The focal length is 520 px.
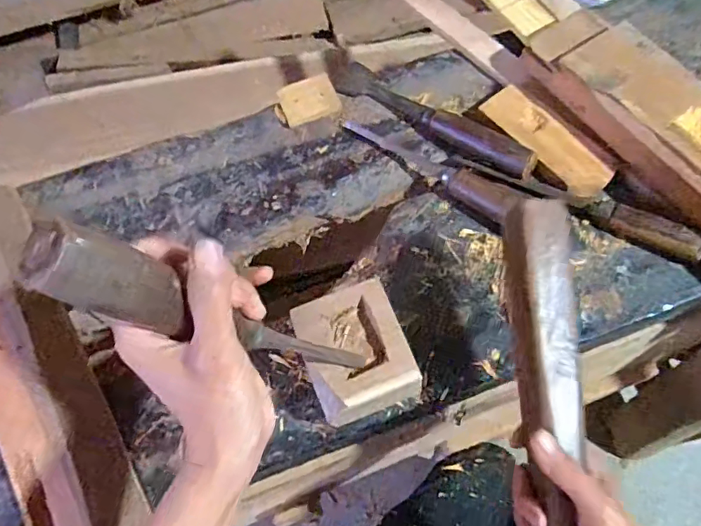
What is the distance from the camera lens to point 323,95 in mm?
610

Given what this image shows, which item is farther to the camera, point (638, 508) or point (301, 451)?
point (638, 508)

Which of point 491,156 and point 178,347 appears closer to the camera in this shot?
point 178,347

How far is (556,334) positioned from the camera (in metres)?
0.37

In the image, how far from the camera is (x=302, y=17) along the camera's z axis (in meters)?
1.24

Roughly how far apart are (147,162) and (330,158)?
21.1cm

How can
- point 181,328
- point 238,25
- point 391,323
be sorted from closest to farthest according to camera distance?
point 181,328
point 391,323
point 238,25

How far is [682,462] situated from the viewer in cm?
97.5

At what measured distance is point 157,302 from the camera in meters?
0.26

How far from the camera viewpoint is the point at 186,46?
1218 mm

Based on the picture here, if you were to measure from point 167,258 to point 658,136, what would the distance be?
0.45 meters

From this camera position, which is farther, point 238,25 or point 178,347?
point 238,25

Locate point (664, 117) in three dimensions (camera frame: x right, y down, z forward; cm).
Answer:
(30.2, -14.0, 47.6)

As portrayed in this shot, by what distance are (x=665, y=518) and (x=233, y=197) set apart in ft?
3.26

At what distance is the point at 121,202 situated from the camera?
0.59 m

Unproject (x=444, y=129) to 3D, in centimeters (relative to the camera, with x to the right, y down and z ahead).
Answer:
(10.3, -14.5, 55.5)

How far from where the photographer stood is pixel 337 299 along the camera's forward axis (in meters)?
0.45

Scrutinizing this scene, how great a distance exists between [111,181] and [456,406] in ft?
1.49

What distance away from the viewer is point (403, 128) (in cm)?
59.1

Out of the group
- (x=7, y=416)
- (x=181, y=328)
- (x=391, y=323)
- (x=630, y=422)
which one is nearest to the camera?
(x=181, y=328)

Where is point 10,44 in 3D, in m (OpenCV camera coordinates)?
(-0.747, -0.483, 1.194)

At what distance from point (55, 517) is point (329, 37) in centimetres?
111.2

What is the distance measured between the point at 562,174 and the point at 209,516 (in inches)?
18.01
